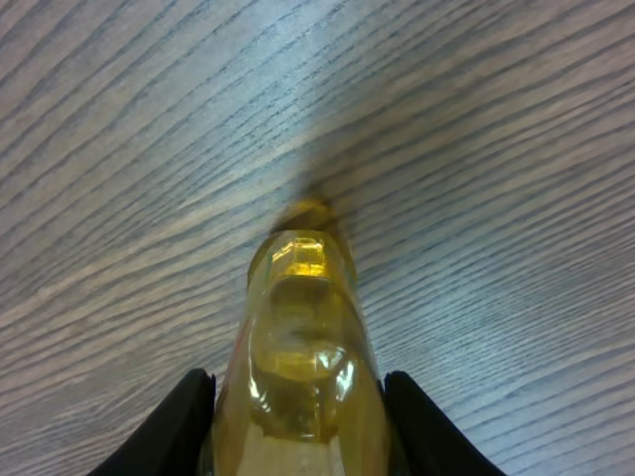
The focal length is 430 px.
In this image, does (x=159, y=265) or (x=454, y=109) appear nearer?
(x=454, y=109)

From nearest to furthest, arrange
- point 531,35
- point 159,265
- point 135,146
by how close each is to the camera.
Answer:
point 531,35, point 135,146, point 159,265

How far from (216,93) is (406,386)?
0.145 m

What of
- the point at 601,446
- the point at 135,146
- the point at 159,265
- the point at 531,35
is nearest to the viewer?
the point at 531,35

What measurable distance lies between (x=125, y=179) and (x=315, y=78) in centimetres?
9.8

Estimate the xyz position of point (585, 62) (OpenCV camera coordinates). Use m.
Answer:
(0.105, -0.069, 0.168)

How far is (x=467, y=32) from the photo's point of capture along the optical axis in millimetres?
166

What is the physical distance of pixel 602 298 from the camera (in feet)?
0.669

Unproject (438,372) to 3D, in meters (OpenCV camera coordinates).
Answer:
(0.063, 0.070, 0.225)

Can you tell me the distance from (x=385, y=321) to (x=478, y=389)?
65 mm

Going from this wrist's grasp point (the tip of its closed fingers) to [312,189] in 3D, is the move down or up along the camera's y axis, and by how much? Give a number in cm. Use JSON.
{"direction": "up", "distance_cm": 5.6}

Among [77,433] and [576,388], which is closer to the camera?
[576,388]

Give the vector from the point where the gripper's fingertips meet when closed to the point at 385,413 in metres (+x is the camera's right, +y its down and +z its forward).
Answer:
(0.014, -0.002, -0.015)

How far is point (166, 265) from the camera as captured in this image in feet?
0.691

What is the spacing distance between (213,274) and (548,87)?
0.552 feet

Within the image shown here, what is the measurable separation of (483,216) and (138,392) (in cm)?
20.7

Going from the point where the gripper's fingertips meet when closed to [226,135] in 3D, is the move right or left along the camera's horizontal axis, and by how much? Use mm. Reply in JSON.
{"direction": "left", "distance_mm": 38}

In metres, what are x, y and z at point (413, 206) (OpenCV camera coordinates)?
(0.043, -0.014, 0.193)

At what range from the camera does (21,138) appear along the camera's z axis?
7.52 inches

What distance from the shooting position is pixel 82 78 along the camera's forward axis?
0.180 metres

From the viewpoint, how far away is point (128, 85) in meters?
0.180

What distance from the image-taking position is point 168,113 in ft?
0.603

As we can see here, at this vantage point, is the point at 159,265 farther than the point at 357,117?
Yes

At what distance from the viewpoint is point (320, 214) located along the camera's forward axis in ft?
0.647

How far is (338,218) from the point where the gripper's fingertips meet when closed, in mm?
112

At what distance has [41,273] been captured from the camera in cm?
21.6

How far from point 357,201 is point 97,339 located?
15.8 centimetres
